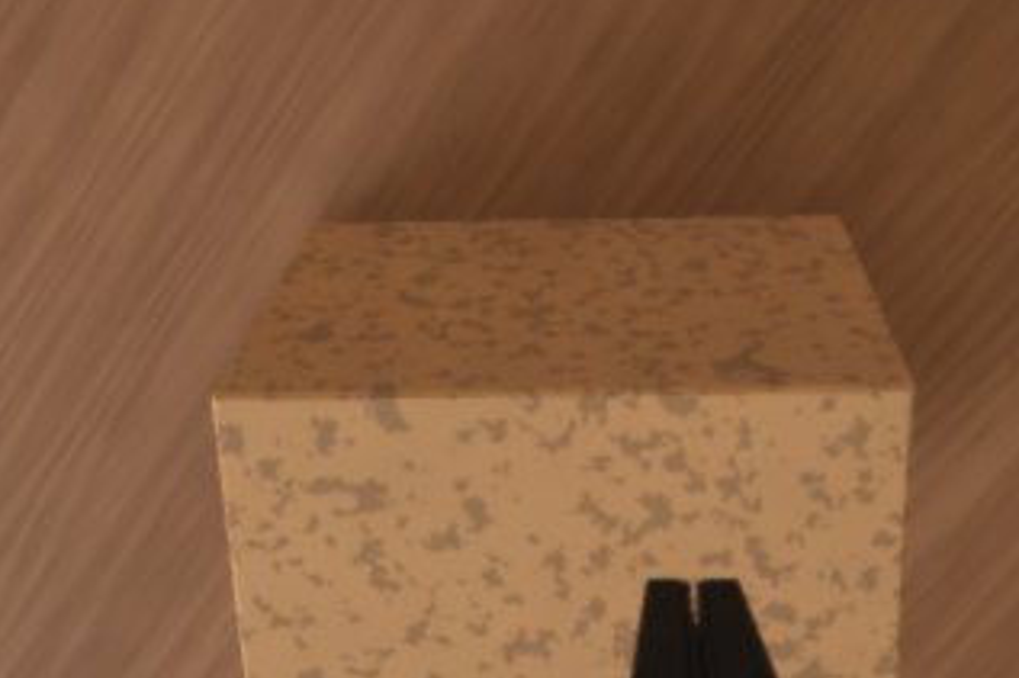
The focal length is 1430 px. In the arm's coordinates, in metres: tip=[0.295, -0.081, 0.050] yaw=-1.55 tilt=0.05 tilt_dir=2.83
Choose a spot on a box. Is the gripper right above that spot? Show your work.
Box: at (560, 467)
Going straight down, the gripper lands at: (676, 461)
Gap right in the image ≈ -0.017 m
Gap up in the image ≈ -0.002 m
Image right, in the arm's axes = (cos(yaw), sin(yaw)) = (cos(-1.55), sin(-1.55)) = (0.021, -1.000)
Image up, in the arm's axes = (-sin(yaw), cos(yaw)) = (1.000, 0.021)
Move = gap right · image right + gap up · image up = -0.017 · (0.021, -1.000) + (-0.002) · (1.000, 0.021) = (-0.002, 0.017) m
Target = tip + move = (0.295, -0.081) + (-0.002, 0.017) = (0.293, -0.064) m
Length of the move = √((-0.002)² + 0.017²) = 0.017 m
Lined up (within 0.02 m)? 0.017 < 0.02, so yes
